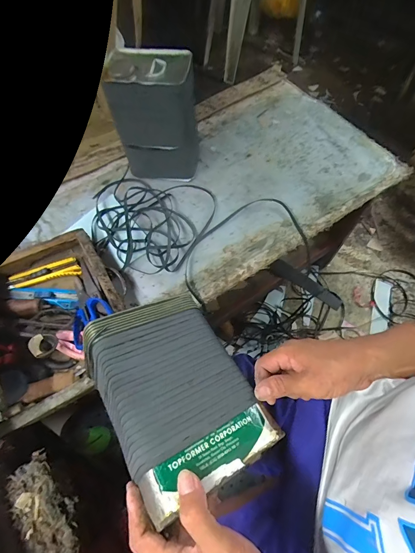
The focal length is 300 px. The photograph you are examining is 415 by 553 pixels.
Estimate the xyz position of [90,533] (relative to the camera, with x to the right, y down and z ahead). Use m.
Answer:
(-0.246, 0.541, 0.625)

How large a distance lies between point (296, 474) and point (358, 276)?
88.8 cm

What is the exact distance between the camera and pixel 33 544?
360 mm

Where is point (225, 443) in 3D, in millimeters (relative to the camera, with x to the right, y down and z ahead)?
(19, 175, 310)

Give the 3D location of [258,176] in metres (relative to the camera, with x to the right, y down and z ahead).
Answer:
(0.126, -0.245, 0.728)

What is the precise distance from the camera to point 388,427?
318 millimetres

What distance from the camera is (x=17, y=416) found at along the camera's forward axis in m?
0.45

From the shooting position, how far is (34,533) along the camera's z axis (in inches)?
14.39

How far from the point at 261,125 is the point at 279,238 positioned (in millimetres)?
360

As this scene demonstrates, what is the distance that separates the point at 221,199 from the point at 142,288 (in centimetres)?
28.5

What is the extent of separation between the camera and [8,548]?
13.43 inches

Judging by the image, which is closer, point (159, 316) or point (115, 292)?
point (159, 316)

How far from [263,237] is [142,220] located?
0.27 m

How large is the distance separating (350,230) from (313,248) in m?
0.14

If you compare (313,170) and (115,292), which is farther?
(313,170)

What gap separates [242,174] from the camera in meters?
0.72

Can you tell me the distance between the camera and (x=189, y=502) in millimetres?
255

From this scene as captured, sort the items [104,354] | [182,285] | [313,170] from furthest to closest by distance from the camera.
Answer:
[313,170], [182,285], [104,354]

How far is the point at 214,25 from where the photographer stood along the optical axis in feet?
4.92

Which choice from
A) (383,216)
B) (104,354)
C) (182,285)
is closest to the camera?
(104,354)

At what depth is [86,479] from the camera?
718 mm

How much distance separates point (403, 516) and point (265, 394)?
15.2 centimetres

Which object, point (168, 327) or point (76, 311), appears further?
point (76, 311)
